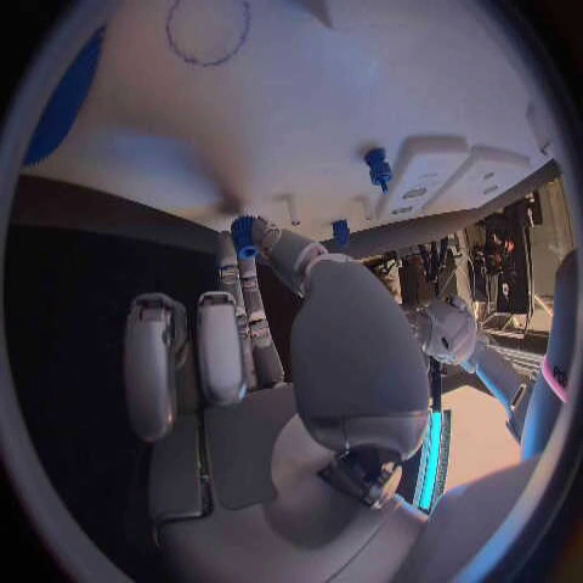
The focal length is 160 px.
Which is the more faraway one, pixel (332, 228) or pixel (215, 194)? Tell me briefly. Pixel (332, 228), it's more distant.
Which is the more faraway one, pixel (241, 187) or pixel (153, 275)? Tell me briefly. Pixel (153, 275), it's more distant.
Estimate the camera's range to pixel (350, 205). Answer in centimeters. Tell me briefly. Approximately 14.8 cm.
Does pixel (375, 193) fall at a range of less than 5.5 cm from the camera? Nope
Estimate how far from the lens pixel (374, 194) is. Answer in centimeters. Tell me briefly. I'd say 13.2 cm.
How far apart, point to point, are pixel (374, 194) and pixel (332, 228)? Answer in centimeters. Tell me briefly. Around 7.9 cm.
